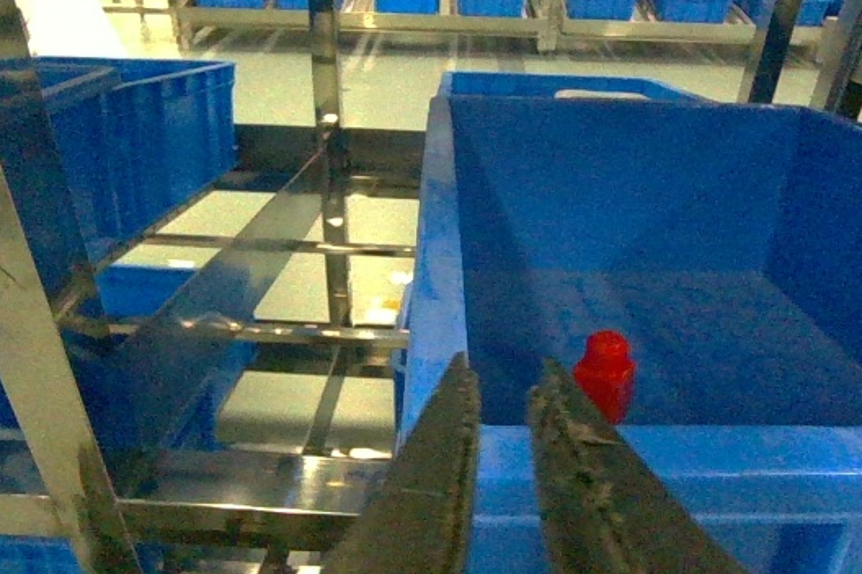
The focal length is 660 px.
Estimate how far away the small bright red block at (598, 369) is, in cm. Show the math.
Real span ≈ 3.5 cm
Opposite edges: (581, 360), (632, 386)
Span in the image = sqrt((632 - 581)^2 + (386 - 360)^2) = 57 px
Depth = focal length * real span / span in the image = 660 * 3.5 / 57 = 40.5 cm
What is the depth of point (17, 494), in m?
0.362
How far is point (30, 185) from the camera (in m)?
0.277
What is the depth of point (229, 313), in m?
0.582
